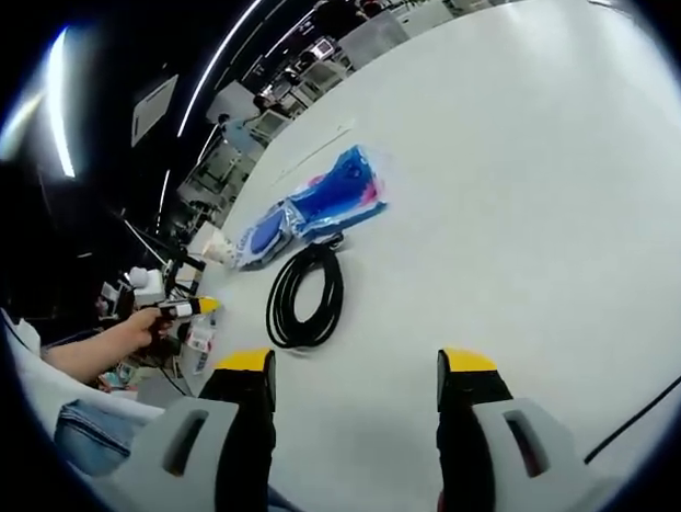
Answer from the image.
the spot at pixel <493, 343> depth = 10.1 cm
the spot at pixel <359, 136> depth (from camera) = 34.5 cm
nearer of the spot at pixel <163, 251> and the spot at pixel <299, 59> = the spot at pixel <163, 251>
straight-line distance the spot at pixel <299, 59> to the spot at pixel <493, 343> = 307.6 cm
